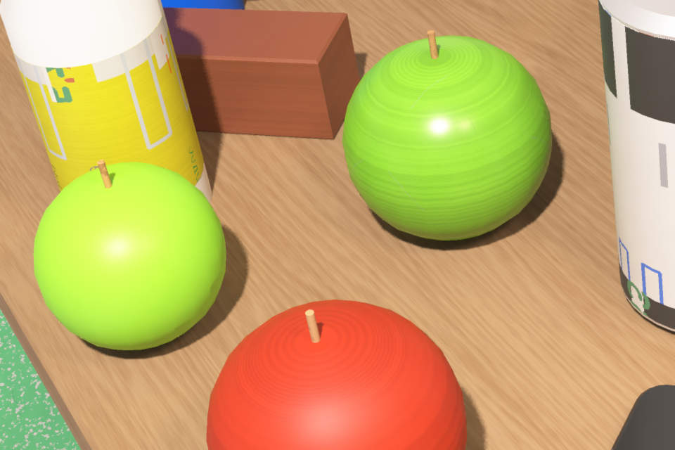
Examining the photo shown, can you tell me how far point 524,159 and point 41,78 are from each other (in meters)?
0.17

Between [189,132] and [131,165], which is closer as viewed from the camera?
[131,165]

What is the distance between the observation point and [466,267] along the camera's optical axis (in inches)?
22.85

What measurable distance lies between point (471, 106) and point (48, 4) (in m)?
0.15

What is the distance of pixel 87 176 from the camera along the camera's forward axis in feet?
1.83

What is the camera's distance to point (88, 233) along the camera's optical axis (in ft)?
1.76

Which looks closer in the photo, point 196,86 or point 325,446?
point 325,446

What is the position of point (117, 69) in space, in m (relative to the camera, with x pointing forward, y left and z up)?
(0.573, 0.077, 0.055)

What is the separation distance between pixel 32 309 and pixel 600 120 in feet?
0.75

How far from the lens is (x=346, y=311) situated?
46.7cm

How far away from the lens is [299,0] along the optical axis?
748mm

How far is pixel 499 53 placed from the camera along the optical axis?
57.0 cm

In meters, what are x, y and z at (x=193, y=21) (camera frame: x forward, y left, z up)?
(0.673, 0.060, 0.084)

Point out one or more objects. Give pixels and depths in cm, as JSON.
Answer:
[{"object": "block", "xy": [265, 69], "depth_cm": 64.3}]

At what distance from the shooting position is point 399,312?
56.7cm

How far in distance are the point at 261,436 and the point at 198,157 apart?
19.8 cm

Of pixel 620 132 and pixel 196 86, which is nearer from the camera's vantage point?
pixel 620 132

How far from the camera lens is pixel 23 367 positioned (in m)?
1.30
